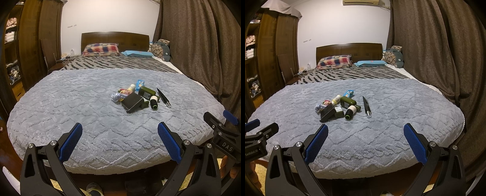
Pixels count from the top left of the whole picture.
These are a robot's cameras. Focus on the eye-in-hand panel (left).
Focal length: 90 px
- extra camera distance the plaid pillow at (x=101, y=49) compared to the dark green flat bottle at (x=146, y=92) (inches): 39.7
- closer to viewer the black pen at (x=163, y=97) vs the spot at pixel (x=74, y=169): spot at pixel (x=74, y=169)
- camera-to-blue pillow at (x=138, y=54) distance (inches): 58.8
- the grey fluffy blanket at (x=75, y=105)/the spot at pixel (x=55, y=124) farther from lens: grey fluffy blanket at (x=75, y=105)
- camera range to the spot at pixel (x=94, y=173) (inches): 8.9
